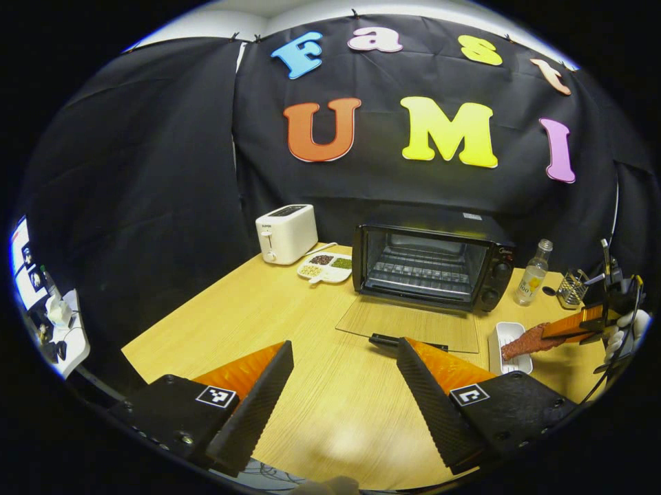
The spot at (x=360, y=319) — depth? In inches, please. Format: JSON

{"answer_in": 16.9}

Find the distance between the spot at (x=361, y=188) and the camera. In inches, please. Format: JSON

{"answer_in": 29.2}

How far back from the lens is the spot at (x=337, y=260)? In inches, please. Format: JSON

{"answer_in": 25.9}

Find the real distance, not the image one, between the spot at (x=467, y=231) and the spot at (x=361, y=188). In inches, please. Format: JSON

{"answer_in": 17.9}

Going by depth from the camera, is the spot at (x=411, y=124) the nearer one relative to the spot at (x=275, y=201)? Format: JSON

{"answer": true}

So how far away from us is the spot at (x=467, y=231) in this picture? In inches, please. Format: JSON

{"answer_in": 14.3}

Let me know whether the spot at (x=530, y=185) is farther from the camera than 46 inches. Format: JSON

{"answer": false}

What is the direct line distance between the spot at (x=360, y=319) and the spot at (x=275, y=201)? In inches, please. Format: JSON

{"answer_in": 25.6}

